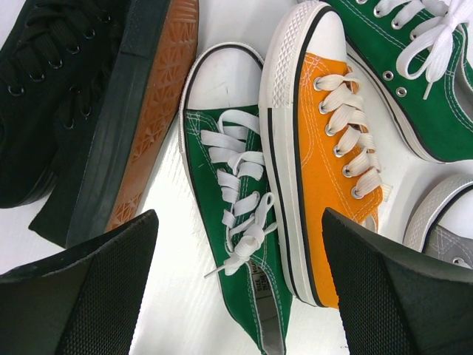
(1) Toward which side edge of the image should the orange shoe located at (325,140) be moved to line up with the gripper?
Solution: left
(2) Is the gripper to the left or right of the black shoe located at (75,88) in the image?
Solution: right
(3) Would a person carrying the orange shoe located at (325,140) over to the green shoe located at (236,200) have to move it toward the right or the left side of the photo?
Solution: left
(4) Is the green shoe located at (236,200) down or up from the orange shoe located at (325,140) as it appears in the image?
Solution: down
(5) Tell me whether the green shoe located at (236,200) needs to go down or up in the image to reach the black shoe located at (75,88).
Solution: up
